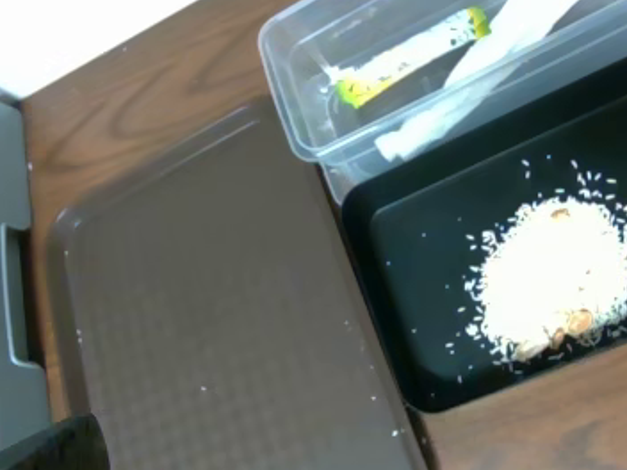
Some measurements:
Q1. Depth difference? the surface at (259, 319) vs. the surface at (431, 437).
A1. 8.7 centimetres behind.

Q2. Of the surface at (40, 346) and the surface at (553, 6), which is a longer way from the camera?
A2. The surface at (40, 346) is the farther one.

Q3. Nearer to camera: the surface at (52, 239), or the surface at (462, 134)?
A3. The surface at (462, 134) is the nearer one.

Q4. Need depth of the surface at (25, 4) from the camera.
A4. It's roughly 61.2 centimetres from the lens.

Q5. How far is the surface at (553, 6) to the surface at (25, 4)?
A5. The distance is about 50.1 centimetres.

